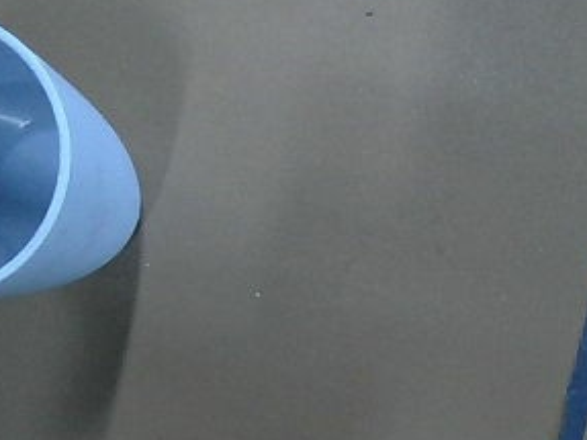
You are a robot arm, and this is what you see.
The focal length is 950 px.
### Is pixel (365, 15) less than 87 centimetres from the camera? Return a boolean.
true

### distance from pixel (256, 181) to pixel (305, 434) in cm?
9.4

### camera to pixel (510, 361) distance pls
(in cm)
33.0

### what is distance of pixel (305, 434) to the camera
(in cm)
33.8

